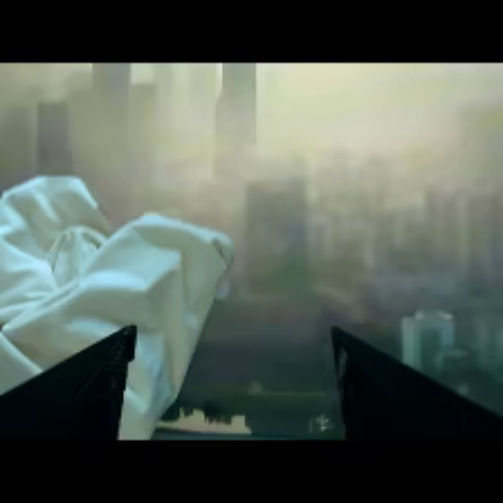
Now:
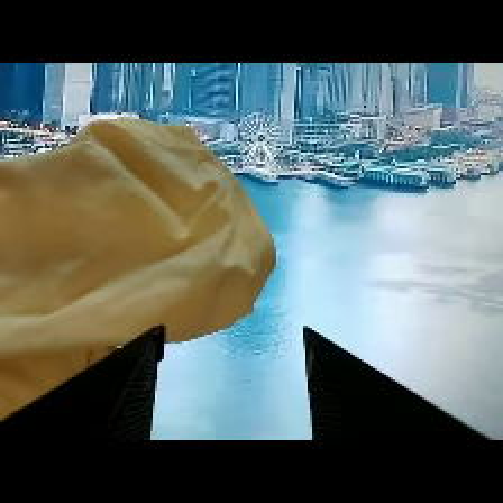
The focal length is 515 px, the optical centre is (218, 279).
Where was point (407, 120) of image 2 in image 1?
out of view
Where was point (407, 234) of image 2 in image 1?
out of view
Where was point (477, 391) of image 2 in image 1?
out of view
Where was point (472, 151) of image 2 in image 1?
out of view
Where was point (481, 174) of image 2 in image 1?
out of view
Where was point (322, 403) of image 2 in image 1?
on the gripper
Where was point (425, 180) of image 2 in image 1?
out of view
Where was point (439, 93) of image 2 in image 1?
out of view
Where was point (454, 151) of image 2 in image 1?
out of view
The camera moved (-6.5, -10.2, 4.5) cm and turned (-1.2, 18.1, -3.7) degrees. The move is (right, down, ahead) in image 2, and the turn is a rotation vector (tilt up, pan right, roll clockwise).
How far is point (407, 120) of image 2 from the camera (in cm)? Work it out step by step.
Match in image 1: out of view, so can't triangulate
Estimated depth ≈ 50.9 cm
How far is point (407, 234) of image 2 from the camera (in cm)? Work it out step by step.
Match in image 1: out of view, so can't triangulate
Estimated depth ≈ 50.2 cm
